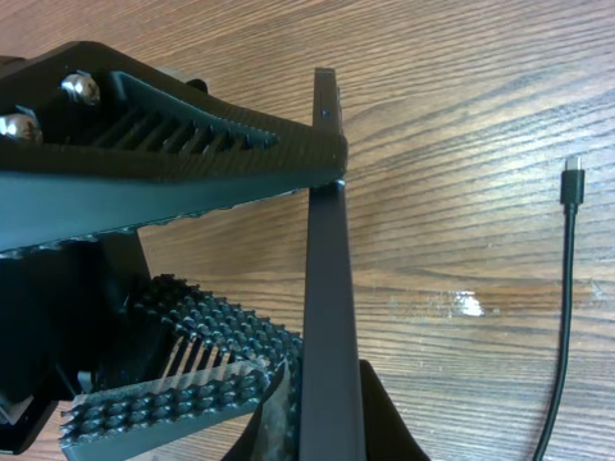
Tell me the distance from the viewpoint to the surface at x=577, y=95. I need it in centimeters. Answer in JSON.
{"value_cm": 23.6}
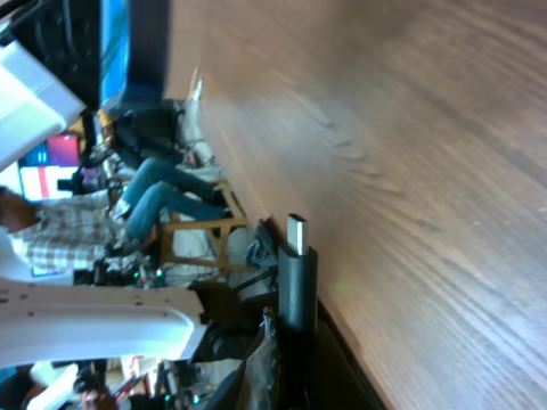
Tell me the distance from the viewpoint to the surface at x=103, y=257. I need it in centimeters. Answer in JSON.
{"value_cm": 173.6}
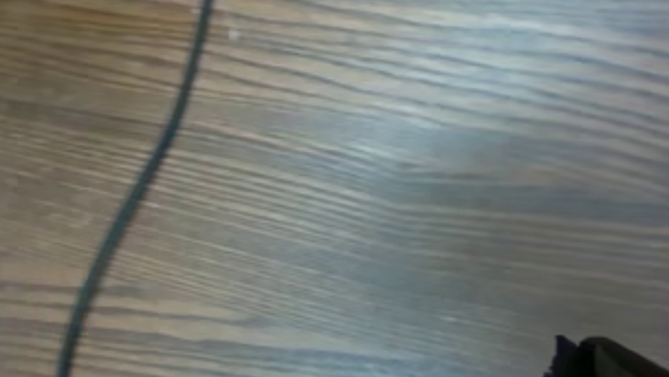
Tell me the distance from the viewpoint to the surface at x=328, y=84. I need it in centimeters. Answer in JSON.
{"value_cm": 35.0}
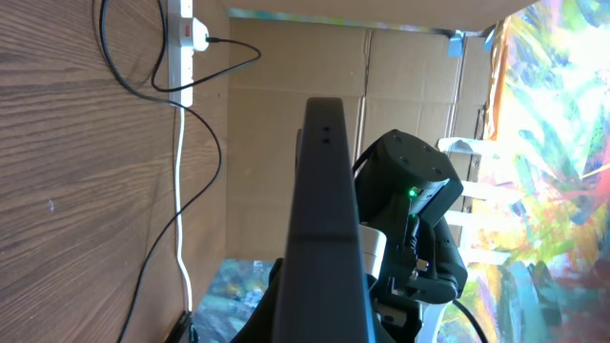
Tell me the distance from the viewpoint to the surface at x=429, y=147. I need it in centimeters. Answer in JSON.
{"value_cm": 25.3}
